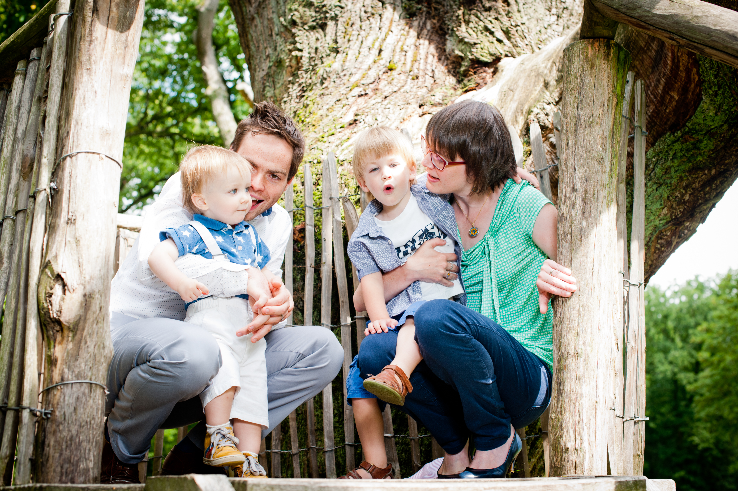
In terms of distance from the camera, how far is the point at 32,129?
2.21 m

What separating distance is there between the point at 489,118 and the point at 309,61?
292 cm

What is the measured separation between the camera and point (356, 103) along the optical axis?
4.30 m

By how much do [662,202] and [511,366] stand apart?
2138 millimetres

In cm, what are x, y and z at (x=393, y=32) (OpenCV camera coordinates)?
(21, -183, 479)

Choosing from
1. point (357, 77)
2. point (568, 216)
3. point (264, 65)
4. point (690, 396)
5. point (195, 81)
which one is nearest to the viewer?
point (568, 216)

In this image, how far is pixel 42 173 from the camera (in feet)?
6.23

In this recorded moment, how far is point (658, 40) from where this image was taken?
9.83 feet

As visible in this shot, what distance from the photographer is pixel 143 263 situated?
84.4 inches

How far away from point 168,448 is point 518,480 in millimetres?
14818

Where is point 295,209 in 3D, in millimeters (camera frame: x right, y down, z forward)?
(-452, -222, 3398)

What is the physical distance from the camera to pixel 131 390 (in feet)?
6.15

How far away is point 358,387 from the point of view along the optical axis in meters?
2.38

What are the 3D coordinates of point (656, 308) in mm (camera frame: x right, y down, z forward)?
(15154, 3325, 29344)

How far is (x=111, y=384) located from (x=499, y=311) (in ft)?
4.96

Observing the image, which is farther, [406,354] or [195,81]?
[195,81]

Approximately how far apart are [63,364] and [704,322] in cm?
2857

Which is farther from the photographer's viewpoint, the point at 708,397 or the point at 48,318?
the point at 708,397

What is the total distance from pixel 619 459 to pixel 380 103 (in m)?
2.95

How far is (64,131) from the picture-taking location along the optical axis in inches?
70.7

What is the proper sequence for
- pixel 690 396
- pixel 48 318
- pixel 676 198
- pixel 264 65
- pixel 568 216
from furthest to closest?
pixel 690 396 > pixel 264 65 > pixel 676 198 > pixel 568 216 > pixel 48 318

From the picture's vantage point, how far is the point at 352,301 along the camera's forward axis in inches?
127
